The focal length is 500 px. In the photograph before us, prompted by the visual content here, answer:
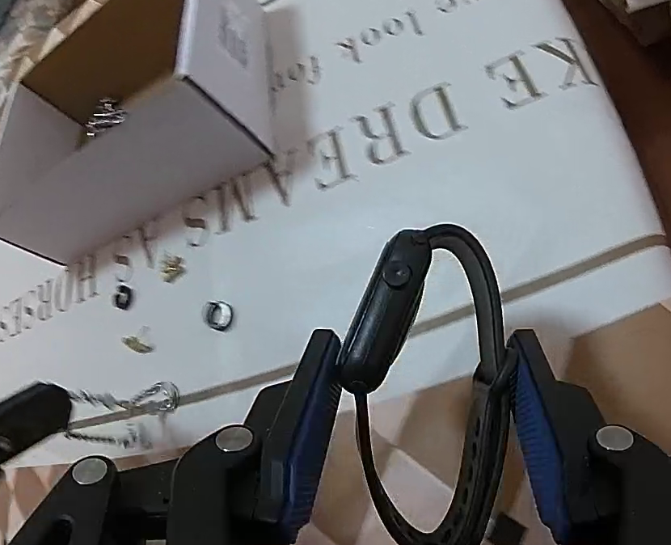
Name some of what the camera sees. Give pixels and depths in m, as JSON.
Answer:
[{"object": "black watch", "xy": [386, 306], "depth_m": 0.118}]

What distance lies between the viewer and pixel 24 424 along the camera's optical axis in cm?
15.5

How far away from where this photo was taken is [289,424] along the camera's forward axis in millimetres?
86

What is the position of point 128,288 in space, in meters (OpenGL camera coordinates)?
(-0.117, -0.011, -0.266)

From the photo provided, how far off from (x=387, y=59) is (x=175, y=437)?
0.698 ft

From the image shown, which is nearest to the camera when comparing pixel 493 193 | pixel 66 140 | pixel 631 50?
pixel 493 193

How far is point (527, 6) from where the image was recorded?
20.2 cm

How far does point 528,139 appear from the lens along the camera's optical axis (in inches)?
7.31

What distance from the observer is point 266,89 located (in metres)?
0.252

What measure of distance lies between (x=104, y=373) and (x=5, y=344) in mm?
143

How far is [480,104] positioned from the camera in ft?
0.655

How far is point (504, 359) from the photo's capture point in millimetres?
115

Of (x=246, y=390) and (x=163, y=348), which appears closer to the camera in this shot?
(x=246, y=390)

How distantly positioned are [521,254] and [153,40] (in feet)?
0.865

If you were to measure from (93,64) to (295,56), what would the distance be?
0.152 metres

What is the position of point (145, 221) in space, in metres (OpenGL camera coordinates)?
(-0.111, 0.027, -0.275)

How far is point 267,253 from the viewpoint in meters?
0.229

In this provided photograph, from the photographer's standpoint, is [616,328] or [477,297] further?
[616,328]
